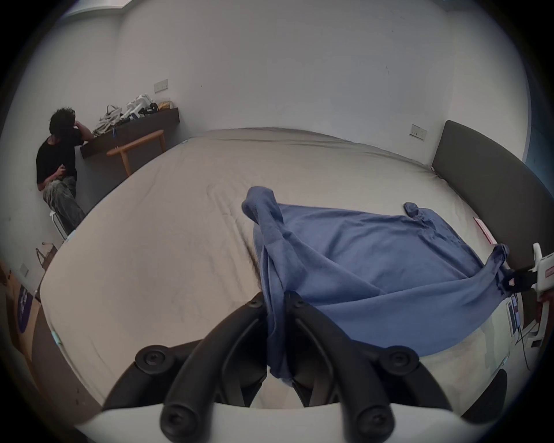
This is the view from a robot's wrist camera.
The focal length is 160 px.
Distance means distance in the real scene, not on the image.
Query: How much is the distance from the point at [186, 294] to the point at [251, 96]?
Result: It comes to 125.7cm.
Query: How far does the point at [316, 191] lie from the point of view of this shot?
Result: The camera is 47.1cm from the point at [316, 191].
Query: At what distance from the camera does the point at [251, 96] appear?
Result: It's about 94.7cm away.
Query: Less than 10cm from the camera: is that where the point at [357, 268] is?
Result: No
Query: Quick one: depth of the point at [186, 294]?
Result: Close to 22.5cm.
Query: I want to know how far the point at [357, 268] is from the point at [191, 123].
Result: Roughly 153.6cm.
Query: Let me know the depth of the point at [240, 286].
Result: Depth: 24.9cm.
Query: How much distance separates the camera from the point at [191, 123]?
Result: About 111.3cm from the camera.
